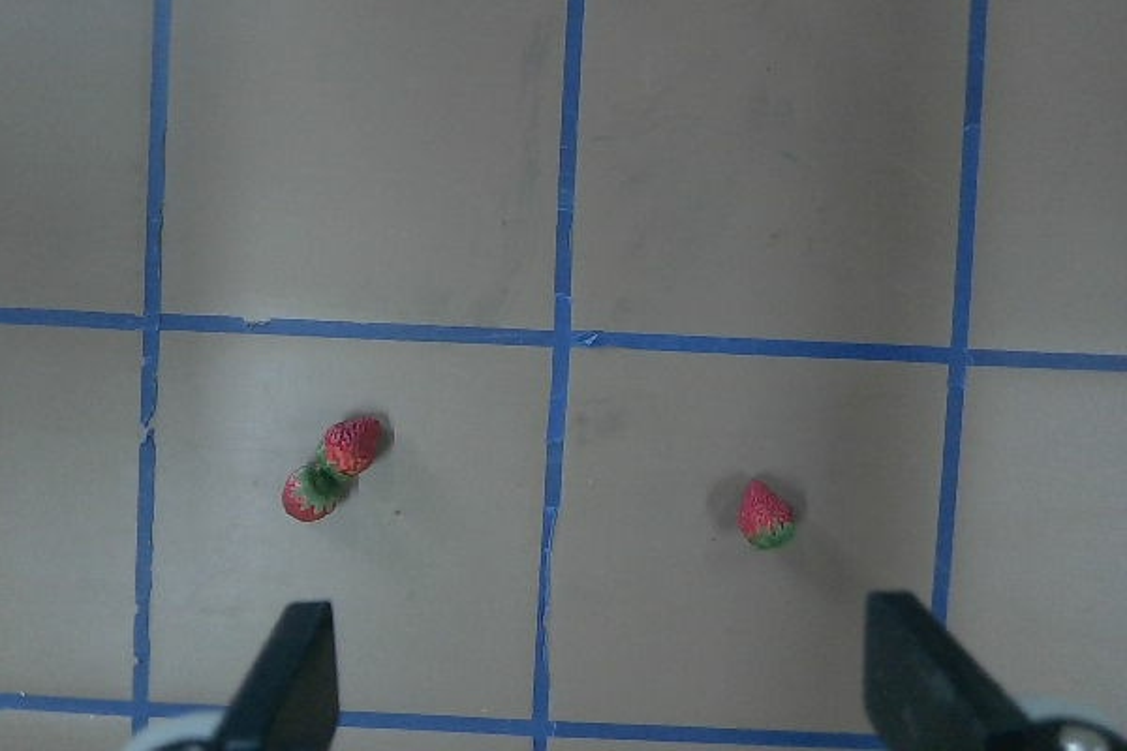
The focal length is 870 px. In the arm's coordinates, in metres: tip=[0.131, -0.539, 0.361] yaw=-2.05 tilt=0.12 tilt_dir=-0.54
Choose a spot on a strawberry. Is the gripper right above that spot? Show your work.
Strawberry: pixel (765, 515)
Where the gripper would land: (552, 412)
Offset right in the image ≈ 0.119 m
Offset up in the image ≈ -0.059 m
Image right, in the arm's axes = (cos(yaw), sin(yaw)) = (cos(-2.05), sin(-2.05)) = (-0.461, -0.887)
Image up, in the arm's axes = (-sin(yaw), cos(yaw)) = (0.887, -0.461)
Move = offset right × image right + offset up × image up = 0.119 × (-0.461, -0.887) + (-0.059) × (0.887, -0.461) = (-0.107, -0.078) m
Target = tip + move = (0.131, -0.539) + (-0.107, -0.078) = (0.024, -0.617) m
Length of the move = √((-0.107)² + (-0.078)²) = 0.132 m
Lined up (within 0.02 m)? 0.132 ≥ 0.02, so no
